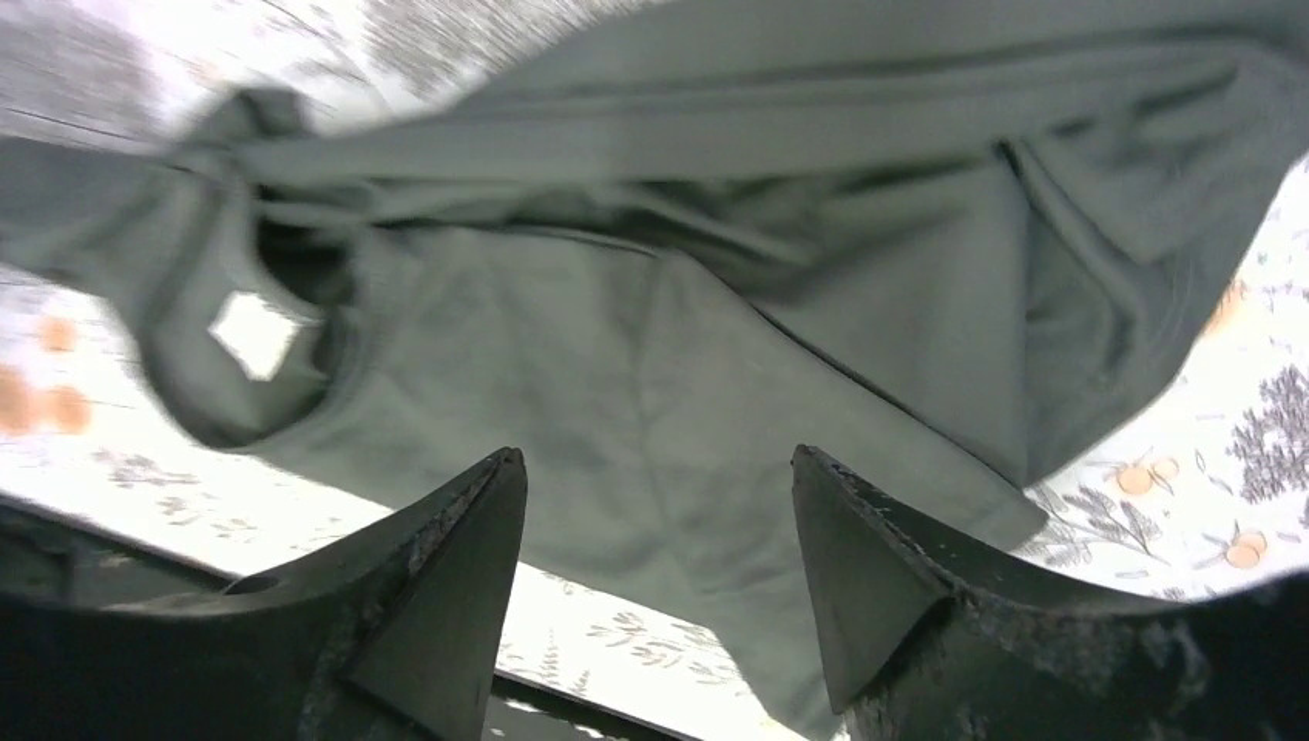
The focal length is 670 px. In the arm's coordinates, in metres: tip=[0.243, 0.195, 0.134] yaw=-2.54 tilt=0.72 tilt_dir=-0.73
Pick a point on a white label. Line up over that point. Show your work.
White label: at (252, 328)
Spot straight below the gripper: (725, 369)
Error right in the image ~ -0.178 m
Error up in the image ~ 0.019 m
Image right, in the arm's axes = (cos(yaw), sin(yaw)) = (cos(-2.54), sin(-2.54)) = (-0.824, -0.566)
Image up, in the arm's axes = (-sin(yaw), cos(yaw)) = (0.566, -0.824)
Move = error right * image right + error up * image up = -0.178 * (-0.824, -0.566) + 0.019 * (0.566, -0.824) = (0.157, 0.085) m
Goal = tip + move = (0.243, 0.195) + (0.157, 0.085) = (0.400, 0.280) m
Distance to move = sqrt(0.157**2 + 0.085**2) = 0.179 m
Lined up before the move (within 0.02 m)? 0.179 >= 0.02, so no
